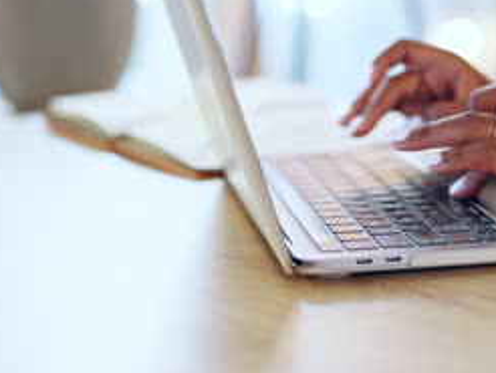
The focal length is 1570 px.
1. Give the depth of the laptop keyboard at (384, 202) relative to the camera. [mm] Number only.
852
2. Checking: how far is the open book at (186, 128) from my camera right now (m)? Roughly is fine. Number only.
1.12
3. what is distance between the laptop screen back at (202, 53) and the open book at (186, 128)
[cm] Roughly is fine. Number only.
36
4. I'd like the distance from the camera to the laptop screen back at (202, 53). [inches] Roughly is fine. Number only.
30
